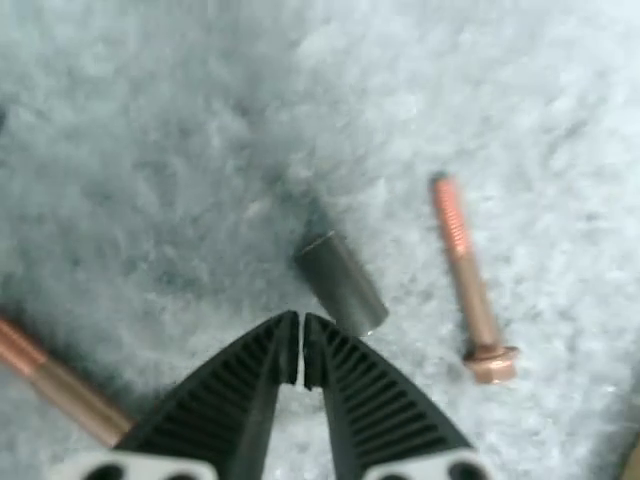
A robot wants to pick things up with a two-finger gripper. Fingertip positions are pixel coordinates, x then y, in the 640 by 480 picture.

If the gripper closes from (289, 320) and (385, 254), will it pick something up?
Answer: Yes

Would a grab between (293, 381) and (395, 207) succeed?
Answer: Yes

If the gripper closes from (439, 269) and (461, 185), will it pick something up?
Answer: No

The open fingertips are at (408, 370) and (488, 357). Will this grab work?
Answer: No

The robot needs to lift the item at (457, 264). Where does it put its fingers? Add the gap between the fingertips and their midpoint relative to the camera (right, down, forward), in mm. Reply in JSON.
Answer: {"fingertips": [[442, 315], [499, 286]], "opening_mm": 26, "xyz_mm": [51, 22, 164]}

